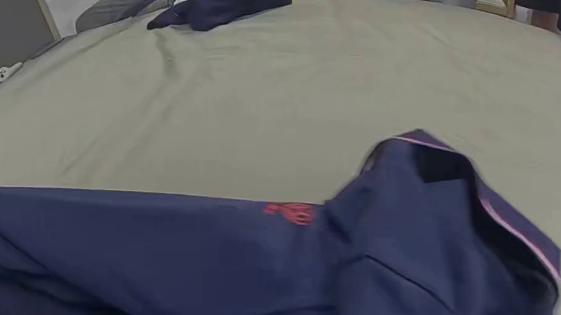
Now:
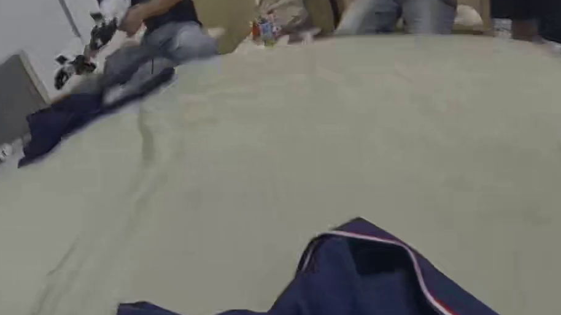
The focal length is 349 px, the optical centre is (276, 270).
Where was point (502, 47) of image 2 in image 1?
[525, 30]
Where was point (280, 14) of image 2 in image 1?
out of view
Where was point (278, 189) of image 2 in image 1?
[313, 110]
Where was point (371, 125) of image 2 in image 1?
[403, 71]
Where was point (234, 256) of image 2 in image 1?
[271, 161]
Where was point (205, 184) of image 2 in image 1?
[236, 99]
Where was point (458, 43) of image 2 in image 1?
[483, 19]
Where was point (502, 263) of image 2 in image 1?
[527, 201]
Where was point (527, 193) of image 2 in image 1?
[547, 150]
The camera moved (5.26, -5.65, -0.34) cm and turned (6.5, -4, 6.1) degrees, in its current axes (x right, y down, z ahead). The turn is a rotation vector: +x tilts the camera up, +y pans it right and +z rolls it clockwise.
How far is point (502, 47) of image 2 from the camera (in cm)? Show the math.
Same point in image 1: (525, 30)
Lens distortion: too large to triangulate
Depth ≈ 63.0 cm
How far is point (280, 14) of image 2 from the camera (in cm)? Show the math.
Same point in image 1: out of view, so can't triangulate
Depth ≈ 150.4 cm
